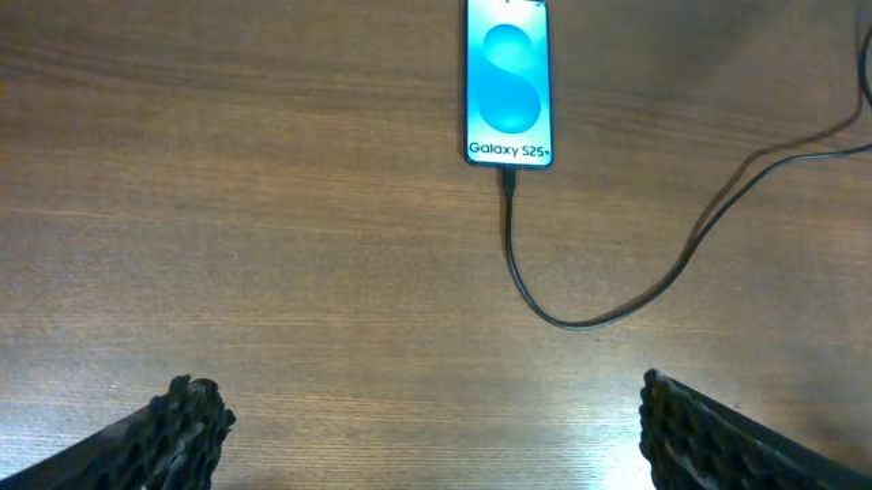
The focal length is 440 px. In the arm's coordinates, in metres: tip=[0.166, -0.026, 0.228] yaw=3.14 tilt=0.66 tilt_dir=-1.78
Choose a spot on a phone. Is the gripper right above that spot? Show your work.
Phone: at (510, 131)
Where the gripper would land: (382, 350)
Error right in the image ≈ 0.101 m
Error up in the image ≈ 0.179 m
Image right, in the arm's axes = (cos(yaw), sin(yaw)) = (cos(3.14), sin(3.14)) = (-1.000, 0.002)
Image up, in the arm's axes = (-sin(yaw), cos(yaw)) = (-0.002, -1.000)
Move = error right × image right + error up × image up = 0.101 × (-1.000, 0.002) + 0.179 × (-0.002, -1.000) = (-0.101, -0.179) m
Target = tip + move = (0.166, -0.026) + (-0.101, -0.179) = (0.065, -0.205) m
Length of the move = √((-0.101)² + (-0.179)²) = 0.206 m
Lined up (within 0.02 m)? 0.206 ≥ 0.02, so no
